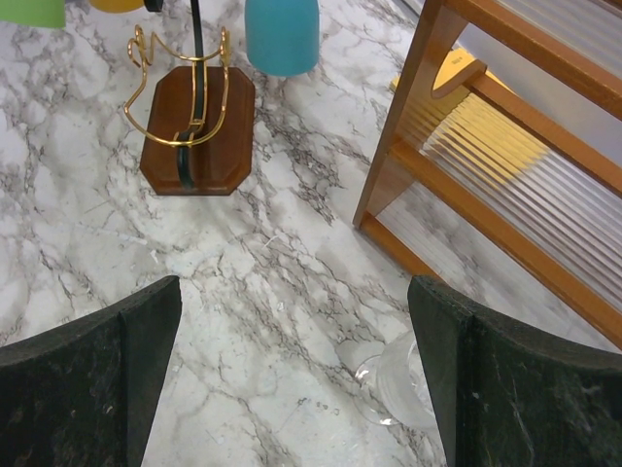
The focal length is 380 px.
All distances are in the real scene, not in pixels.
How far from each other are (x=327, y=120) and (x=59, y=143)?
0.357m

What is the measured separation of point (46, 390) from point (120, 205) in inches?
17.17

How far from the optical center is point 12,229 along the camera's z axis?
0.440 metres

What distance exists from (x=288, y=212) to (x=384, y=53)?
1.084 feet

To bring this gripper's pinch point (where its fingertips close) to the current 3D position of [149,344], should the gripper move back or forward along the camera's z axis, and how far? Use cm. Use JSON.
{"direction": "back", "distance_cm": 3.2}

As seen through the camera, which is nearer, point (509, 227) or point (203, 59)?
point (509, 227)

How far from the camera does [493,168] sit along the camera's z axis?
0.496 m

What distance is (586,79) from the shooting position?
180 millimetres

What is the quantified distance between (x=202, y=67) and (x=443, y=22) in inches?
15.13

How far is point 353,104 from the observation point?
1.823 feet

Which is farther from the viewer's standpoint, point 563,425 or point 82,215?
point 82,215

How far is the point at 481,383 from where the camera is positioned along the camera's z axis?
0.090 metres

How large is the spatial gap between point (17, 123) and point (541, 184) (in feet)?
2.286

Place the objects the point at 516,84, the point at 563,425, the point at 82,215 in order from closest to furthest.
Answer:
the point at 563,425 < the point at 82,215 < the point at 516,84

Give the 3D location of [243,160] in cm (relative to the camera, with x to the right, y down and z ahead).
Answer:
(-8.9, -9.6, 49.0)

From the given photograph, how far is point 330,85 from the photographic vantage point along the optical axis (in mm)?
570

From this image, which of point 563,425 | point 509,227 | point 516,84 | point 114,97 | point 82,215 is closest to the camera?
point 563,425

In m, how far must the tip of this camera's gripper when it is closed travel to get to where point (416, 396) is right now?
0.133

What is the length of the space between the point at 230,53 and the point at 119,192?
0.904 feet

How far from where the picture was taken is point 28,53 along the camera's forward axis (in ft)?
1.836

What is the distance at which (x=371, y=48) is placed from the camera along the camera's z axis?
0.611 meters

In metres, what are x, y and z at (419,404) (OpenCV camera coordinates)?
(0.065, 0.102, 0.231)

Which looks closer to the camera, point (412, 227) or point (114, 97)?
point (412, 227)

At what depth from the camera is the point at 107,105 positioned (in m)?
0.526

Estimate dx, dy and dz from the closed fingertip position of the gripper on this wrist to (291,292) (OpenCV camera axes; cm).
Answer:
(-1.8, 4.5, 27.9)

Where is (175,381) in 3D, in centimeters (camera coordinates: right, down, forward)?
(-13.8, 14.7, 38.1)

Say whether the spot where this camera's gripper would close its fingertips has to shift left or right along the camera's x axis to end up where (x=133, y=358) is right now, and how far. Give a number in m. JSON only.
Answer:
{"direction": "left", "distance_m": 0.044}
